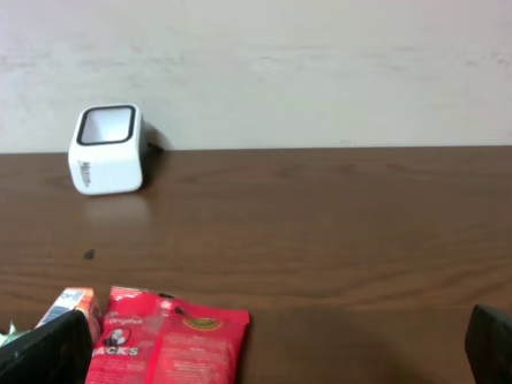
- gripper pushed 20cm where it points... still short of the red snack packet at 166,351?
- No.
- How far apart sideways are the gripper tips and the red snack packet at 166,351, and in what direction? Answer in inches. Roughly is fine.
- 3in left.
